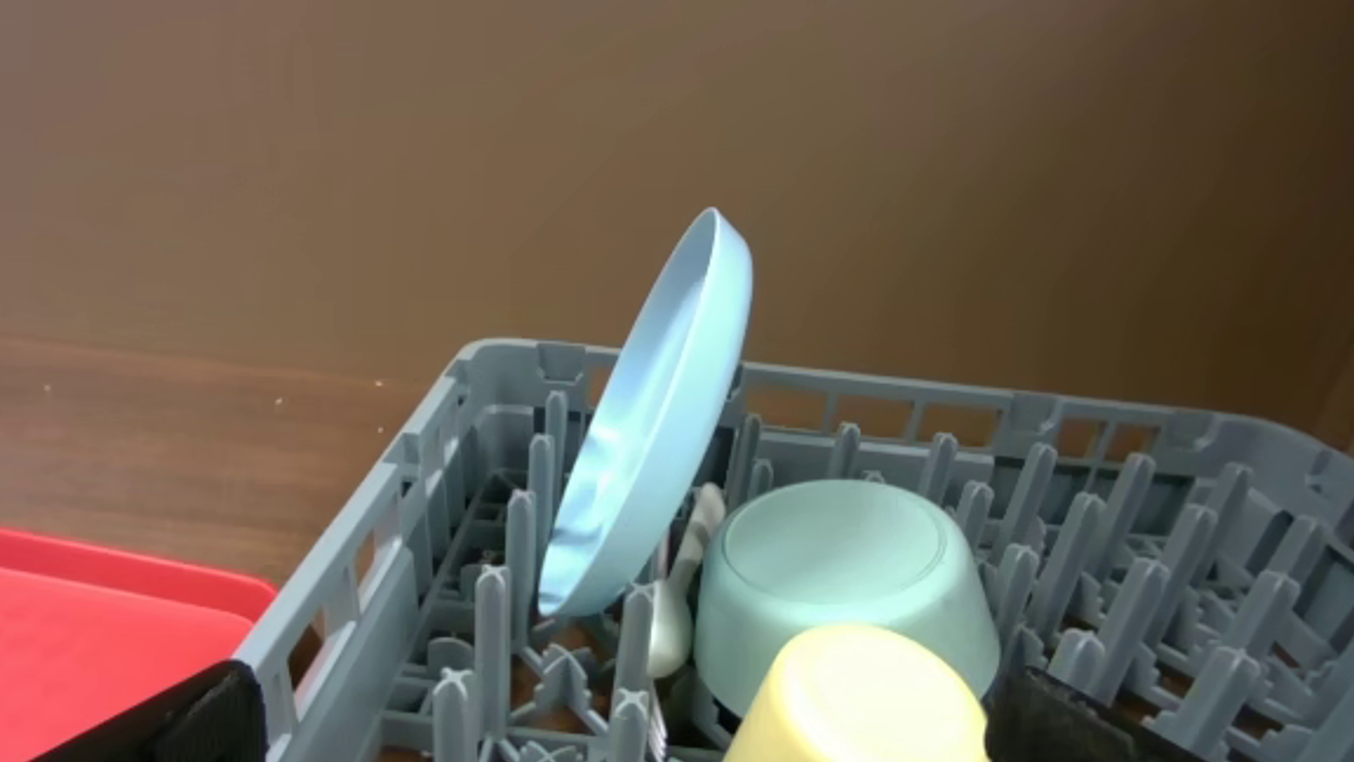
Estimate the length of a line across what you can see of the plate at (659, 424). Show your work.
True size ≈ 15.1 cm
Edge pixels: (577, 615), (732, 226)
Size in pixels = sqrt((732 - 577)^2 + (615 - 226)^2) = 419 px
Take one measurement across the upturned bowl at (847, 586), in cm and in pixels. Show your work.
True size ≈ 10.2 cm
Edge pixels: (697, 605), (980, 582)
Size in pixels = sqrt((980 - 697)^2 + (605 - 582)^2) = 284 px
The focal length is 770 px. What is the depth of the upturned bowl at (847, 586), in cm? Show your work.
Depth = focal length * true size / size in pixels = 770 * 10.2 / 284 = 27.7 cm
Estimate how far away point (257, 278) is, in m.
0.60
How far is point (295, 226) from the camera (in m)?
0.58
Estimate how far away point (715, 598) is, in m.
0.28
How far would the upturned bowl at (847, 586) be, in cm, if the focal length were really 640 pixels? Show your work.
Depth = focal length * true size / size in pixels = 640 * 10.2 / 284 = 23.0 cm
